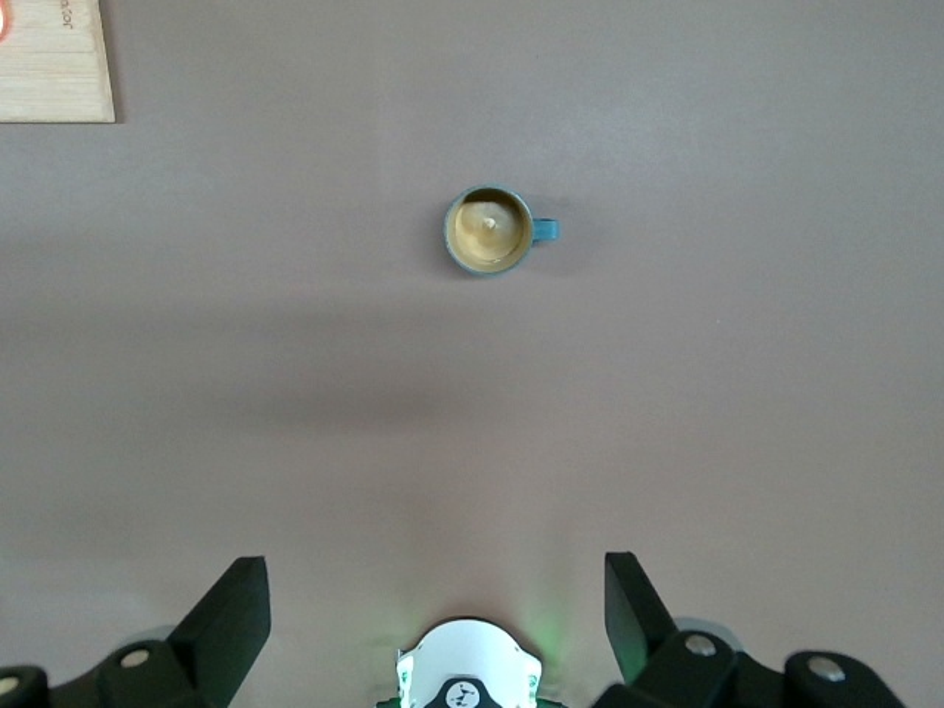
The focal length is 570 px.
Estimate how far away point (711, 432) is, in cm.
66.0
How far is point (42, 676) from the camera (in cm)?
10.5
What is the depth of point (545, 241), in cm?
61.3
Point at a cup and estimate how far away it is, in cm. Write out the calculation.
Position in the image: (490, 229)
Opposite edges: (470, 189), (519, 261)
Apparent size = √((519 − 470)² + (261 − 189)²) = 87 px
True size ≈ 8.9 cm
Distance = focal length × true size / apparent size = 570 × 8.9 / 87 = 58.3 cm
